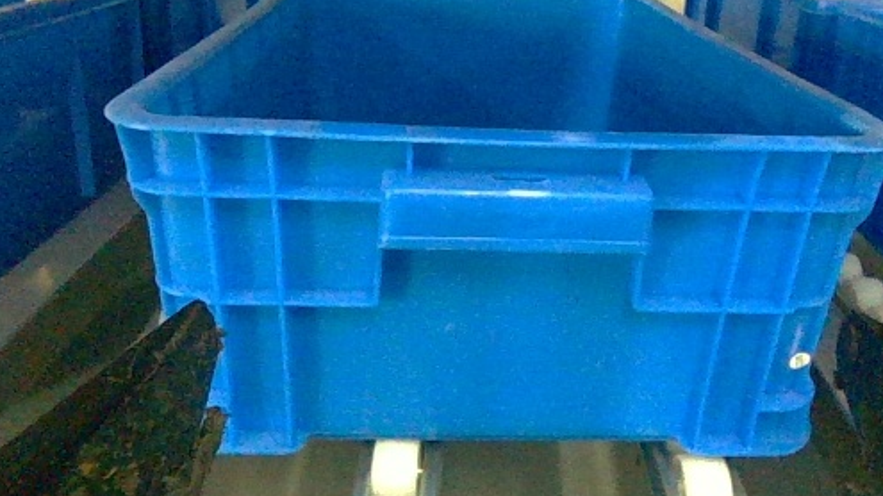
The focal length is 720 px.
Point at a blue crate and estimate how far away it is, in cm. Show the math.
Pixel: (546, 202)
Endpoints: (148, 217), (858, 219)
Span in the image = √((858 - 148)² + (219 - 217)²) = 710 px
Physical span ≈ 28.9 cm
Depth = focal length × physical span / span in the image = 720 × 28.9 / 710 = 29.3 cm
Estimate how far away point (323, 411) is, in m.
0.329
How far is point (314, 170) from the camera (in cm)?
27.4
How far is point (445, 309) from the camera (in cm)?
30.6
